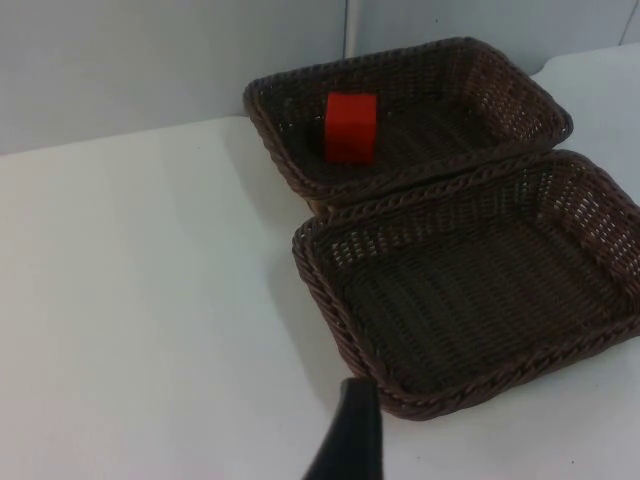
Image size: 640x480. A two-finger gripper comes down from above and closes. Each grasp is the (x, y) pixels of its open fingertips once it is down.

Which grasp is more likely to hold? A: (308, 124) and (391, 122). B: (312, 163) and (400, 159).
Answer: A

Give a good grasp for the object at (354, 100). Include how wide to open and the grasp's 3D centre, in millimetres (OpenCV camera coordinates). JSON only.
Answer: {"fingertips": [[315, 130], [383, 134]], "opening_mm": 69, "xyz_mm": [26, -120, 622]}

